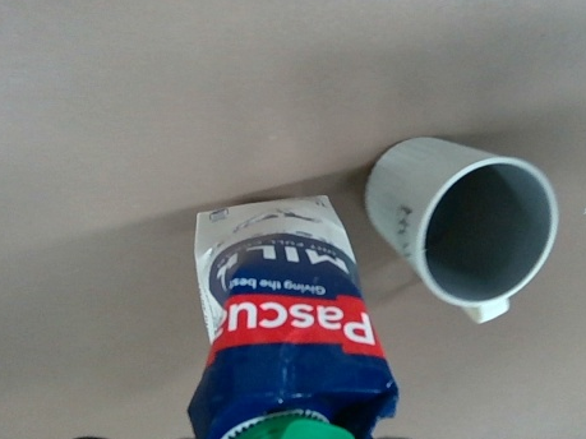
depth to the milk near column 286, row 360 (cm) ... 11.4
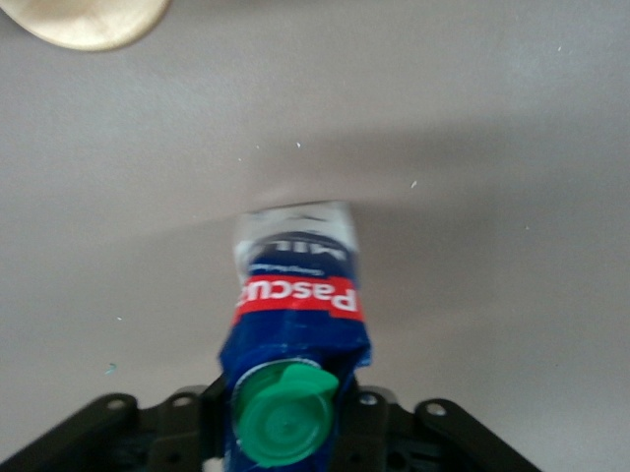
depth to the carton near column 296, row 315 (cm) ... 12.9
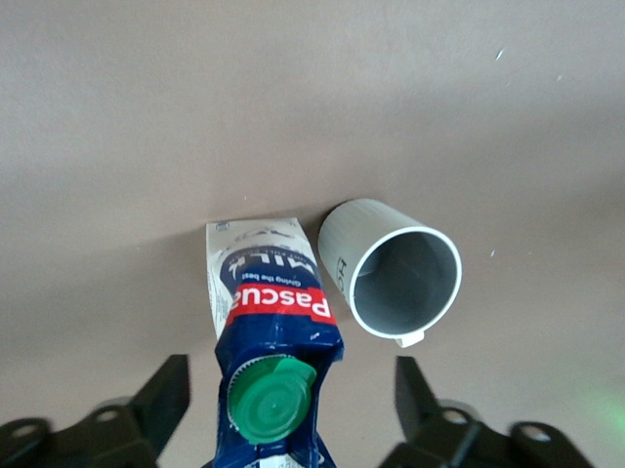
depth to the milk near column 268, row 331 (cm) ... 14.3
